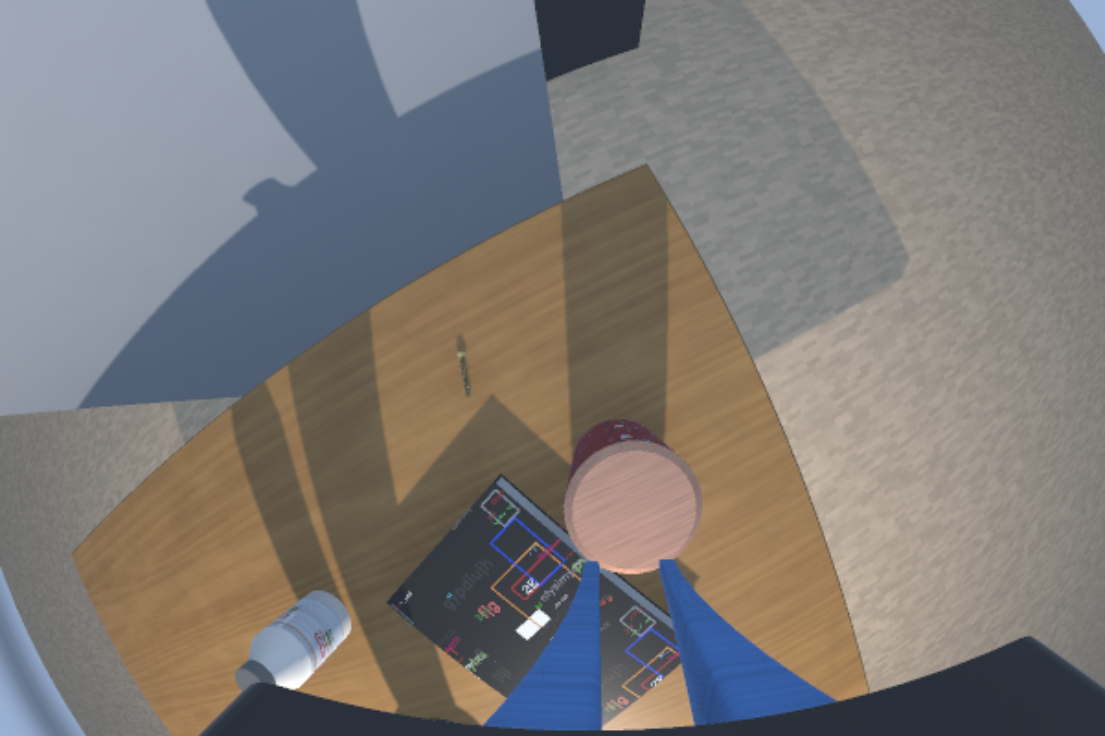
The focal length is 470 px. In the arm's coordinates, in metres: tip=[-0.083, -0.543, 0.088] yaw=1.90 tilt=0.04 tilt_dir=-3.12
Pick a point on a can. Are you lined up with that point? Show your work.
Can: at (629, 499)
Spot straight below the gripper: (615, 504)
Gap right in the picture ≈ 0.006 m
Gap up in the picture ≈ 0.002 m
Picture right, in the arm's axes = (cos(yaw), sin(yaw)) = (cos(1.90), sin(1.90)) = (-0.323, 0.946)
Picture up, in the arm's axes = (-sin(yaw), cos(yaw)) = (-0.946, -0.323)
Move = gap right · picture right + gap up · picture up = 0.006 · (-0.323, 0.946) + 0.002 · (-0.946, -0.323) = (-0.004, 0.005) m
Target = tip + move = (-0.083, -0.543) + (-0.004, 0.005) = (-0.087, -0.538) m
Length of the move = √((-0.004)² + 0.005²) = 0.006 m
Lined up (within 0.02 m)? 0.006 < 0.02, so yes
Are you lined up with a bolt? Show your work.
Bolt: at (464, 370)
Spot straight below the gripper: (615, 504)
Gap right in the picture ≈ -0.100 m
Gap up in the picture ≈ 0.066 m
Picture right, in the arm's axes = (cos(yaw), sin(yaw)) = (cos(1.90), sin(1.90)) = (-0.323, 0.946)
Picture up, in the arm's axes = (-sin(yaw), cos(yaw)) = (-0.946, -0.323)
Move = gap right · picture right + gap up · picture up = -0.100 · (-0.323, 0.946) + 0.066 · (-0.946, -0.323) = (-0.030, -0.116) m
Target = tip + move = (-0.083, -0.543) + (-0.030, -0.116) = (-0.113, -0.659) m
Length of the move = √((-0.030)² + (-0.116)²) = 0.120 m
Lined up (within 0.02 m)? 0.120 ≥ 0.02, so no
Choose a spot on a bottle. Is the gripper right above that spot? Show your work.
Bottle: at (296, 643)
Spot straight below the gripper: (615, 504)
Gap right in the picture ≈ -0.229 m
Gap up in the picture ≈ -0.129 m
Picture right, in the arm's axes = (cos(yaw), sin(yaw)) = (cos(1.90), sin(1.90)) = (-0.323, 0.946)
Picture up, in the arm's axes = (-sin(yaw), cos(yaw)) = (-0.946, -0.323)
Move = gap right · picture right + gap up · picture up = -0.229 · (-0.323, 0.946) + (-0.129) · (-0.946, -0.323) = (0.196, -0.175) m
Target = tip + move = (-0.083, -0.543) + (0.196, -0.175) = (0.113, -0.718) m
Length of the move = √(0.196² + (-0.175)²) = 0.263 m
Lined up (within 0.02 m)? 0.263 ≥ 0.02, so no
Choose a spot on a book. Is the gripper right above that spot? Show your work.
Book: at (524, 597)
Spot straight below the gripper: (615, 504)
Gap right in the picture ≈ -0.060 m
Gap up in the picture ≈ -0.095 m
Picture right, in the arm's axes = (cos(yaw), sin(yaw)) = (cos(1.90), sin(1.90)) = (-0.323, 0.946)
Picture up, in the arm's axes = (-sin(yaw), cos(yaw)) = (-0.946, -0.323)
Move = gap right · picture right + gap up · picture up = -0.060 · (-0.323, 0.946) + (-0.095) · (-0.946, -0.323) = (0.109, -0.026) m
Target = tip + move = (-0.083, -0.543) + (0.109, -0.026) = (0.026, -0.569) m
Length of the move = √(0.109² + (-0.026)²) = 0.112 m
Lined up (within 0.02 m)? 0.112 ≥ 0.02, so no
